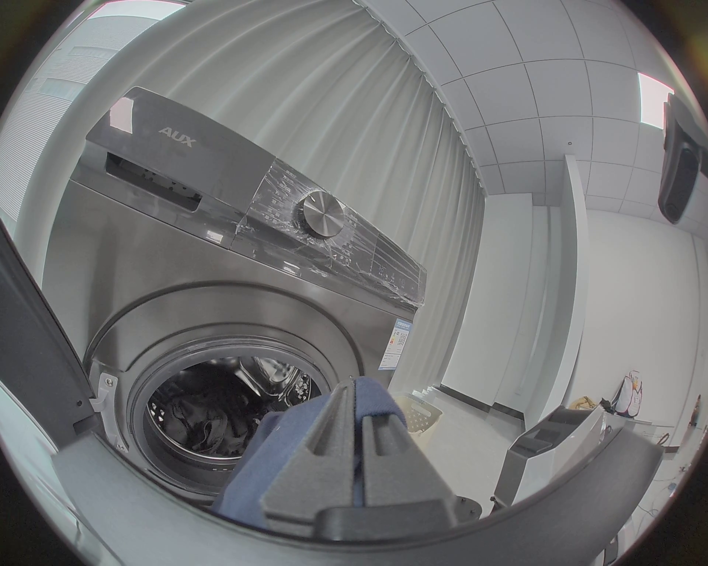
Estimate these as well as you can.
Nearer to camera: the surface at x=423, y=213, or the surface at x=488, y=211?

The surface at x=423, y=213

Need depth of the surface at x=423, y=180 from the camera. Report lengths in m.

About 1.25 metres

What's the z-distance of the surface at x=462, y=348 from the camera, in m?

About 2.12 metres

Camera distance of the surface at x=458, y=152, in m?

About 1.65 metres

